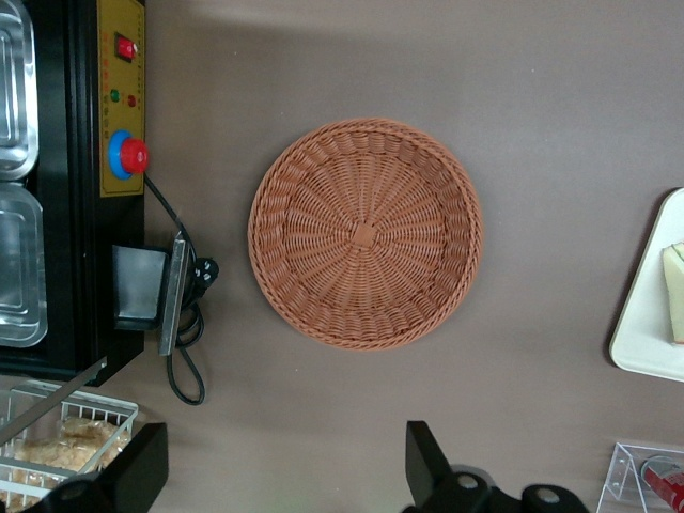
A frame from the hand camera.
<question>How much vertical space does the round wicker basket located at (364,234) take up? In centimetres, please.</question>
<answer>5.6 cm</answer>
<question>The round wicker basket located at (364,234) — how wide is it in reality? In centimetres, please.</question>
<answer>29.0 cm</answer>
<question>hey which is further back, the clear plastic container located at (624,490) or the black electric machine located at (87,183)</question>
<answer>the clear plastic container</answer>
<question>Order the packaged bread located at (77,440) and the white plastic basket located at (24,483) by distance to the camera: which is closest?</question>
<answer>the white plastic basket</answer>
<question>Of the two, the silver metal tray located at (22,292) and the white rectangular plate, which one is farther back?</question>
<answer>the white rectangular plate</answer>
